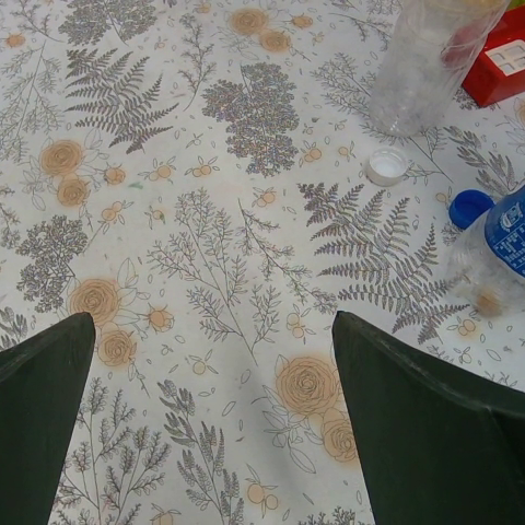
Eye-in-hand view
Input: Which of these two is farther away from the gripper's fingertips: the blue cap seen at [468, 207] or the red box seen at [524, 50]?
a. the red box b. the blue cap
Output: a. the red box
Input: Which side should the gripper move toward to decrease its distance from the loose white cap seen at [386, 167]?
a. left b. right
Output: b. right
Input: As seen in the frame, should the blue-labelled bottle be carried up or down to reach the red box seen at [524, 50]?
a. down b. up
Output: b. up
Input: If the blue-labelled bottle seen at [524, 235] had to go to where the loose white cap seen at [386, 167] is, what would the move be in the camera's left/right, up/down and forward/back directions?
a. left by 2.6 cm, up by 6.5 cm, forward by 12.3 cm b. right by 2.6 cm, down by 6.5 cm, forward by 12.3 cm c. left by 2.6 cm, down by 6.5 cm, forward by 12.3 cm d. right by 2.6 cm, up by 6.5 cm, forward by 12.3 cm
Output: a. left by 2.6 cm, up by 6.5 cm, forward by 12.3 cm
